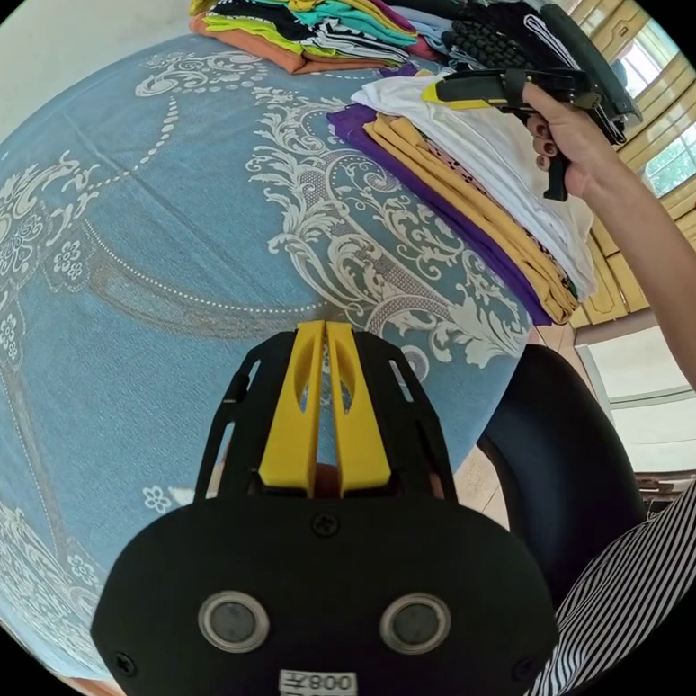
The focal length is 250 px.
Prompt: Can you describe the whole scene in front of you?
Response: I'm looking down at a surface covered in a blue cloth with ornate white patterns, with stacks of folded, colourful fabric along its far side. My black gripper with yellow fingers is in the foreground, and a person's hand on the right holds another black and yellow gripper over a folded stack. Beside the surface there is a smooth black object like a seat, and wooden panelling and a tiled floor are visible at the right.

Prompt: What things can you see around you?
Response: I can see folded clothes, a blue patterned cloth, two black and yellow grippers, a person's arm, a black seat-like object and striped fabric.

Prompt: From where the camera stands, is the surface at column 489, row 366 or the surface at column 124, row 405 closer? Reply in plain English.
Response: Of the surface at column 489, row 366 and the surface at column 124, row 405, nearest the camera position is the surface at column 124, row 405.

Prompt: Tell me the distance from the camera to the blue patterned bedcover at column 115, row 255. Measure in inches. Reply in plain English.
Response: Looking through the camera, the blue patterned bedcover at column 115, row 255 is about 7.4 in away.

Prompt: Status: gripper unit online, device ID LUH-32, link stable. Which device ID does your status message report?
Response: LUH-32

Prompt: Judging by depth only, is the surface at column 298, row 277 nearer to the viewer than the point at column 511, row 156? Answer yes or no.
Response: yes

